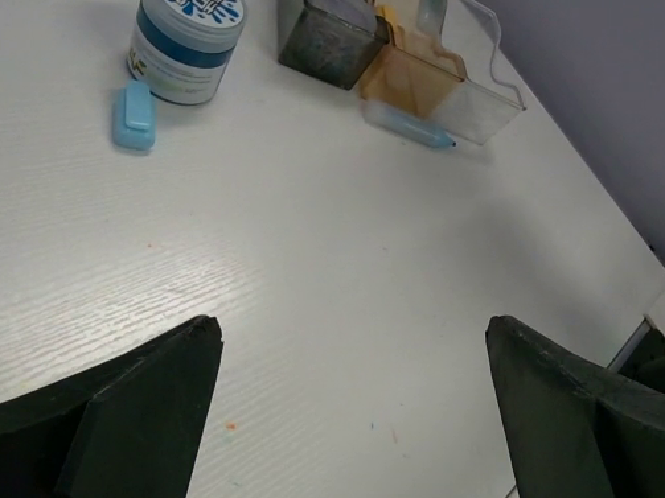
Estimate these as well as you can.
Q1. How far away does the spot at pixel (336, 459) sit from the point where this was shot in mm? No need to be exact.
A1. 298 millimetres, roughly.

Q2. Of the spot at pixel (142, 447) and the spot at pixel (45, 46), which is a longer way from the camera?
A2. The spot at pixel (45, 46) is further.

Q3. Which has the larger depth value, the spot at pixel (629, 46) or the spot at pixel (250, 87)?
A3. Farther: the spot at pixel (629, 46)

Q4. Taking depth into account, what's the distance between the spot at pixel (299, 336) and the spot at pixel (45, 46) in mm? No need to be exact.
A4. Close to 248 millimetres.

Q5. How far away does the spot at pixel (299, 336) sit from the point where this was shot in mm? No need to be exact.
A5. Approximately 328 millimetres.

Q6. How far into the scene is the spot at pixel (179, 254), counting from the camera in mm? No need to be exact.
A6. Maybe 319 millimetres.

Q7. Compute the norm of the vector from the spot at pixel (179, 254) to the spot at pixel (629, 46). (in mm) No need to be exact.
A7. Around 630 millimetres.

